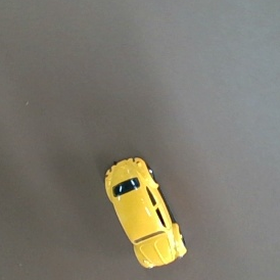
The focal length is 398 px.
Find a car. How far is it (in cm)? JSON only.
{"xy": [145, 228], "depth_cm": 34.8}
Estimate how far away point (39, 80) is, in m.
0.388
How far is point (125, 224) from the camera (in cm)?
35.4
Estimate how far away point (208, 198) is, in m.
0.375
